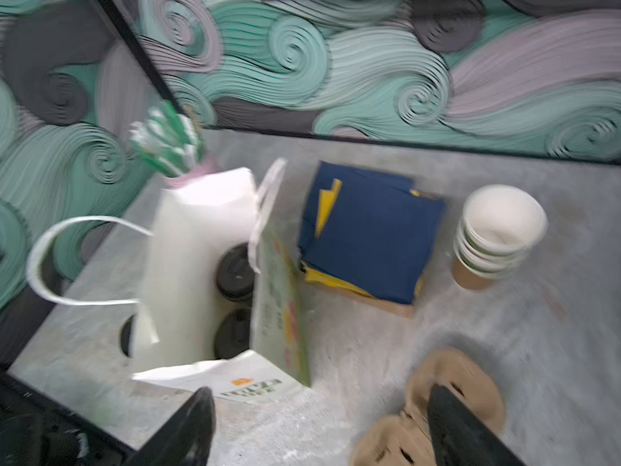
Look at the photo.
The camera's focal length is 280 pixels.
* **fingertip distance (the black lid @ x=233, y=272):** 35 cm
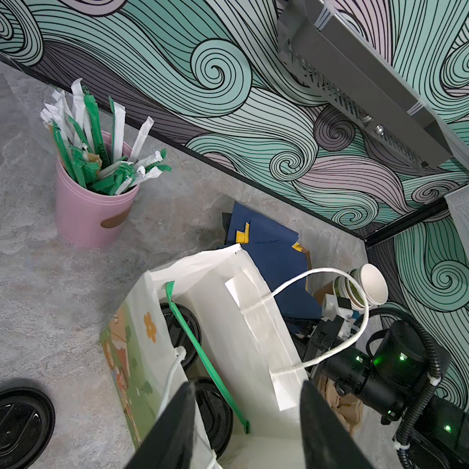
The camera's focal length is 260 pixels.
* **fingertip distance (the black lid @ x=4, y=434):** 38 cm
